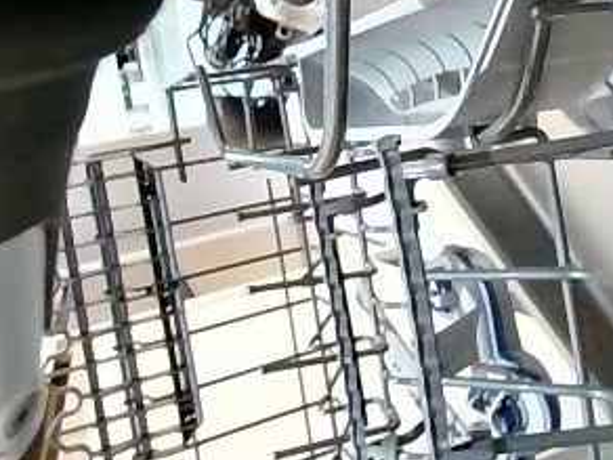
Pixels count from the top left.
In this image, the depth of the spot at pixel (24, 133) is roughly 5.3 centimeters.
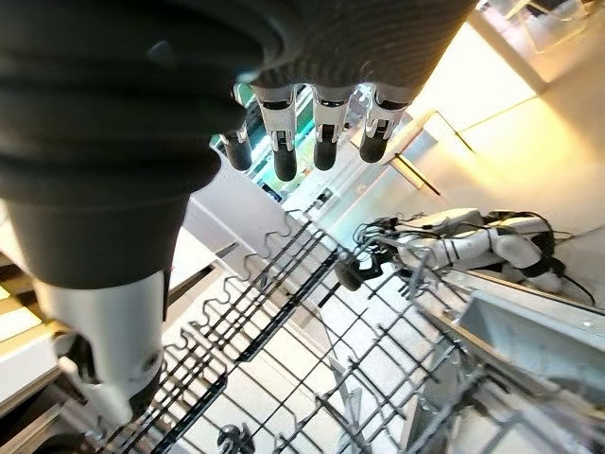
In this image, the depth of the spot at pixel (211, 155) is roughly 6.4 centimeters.
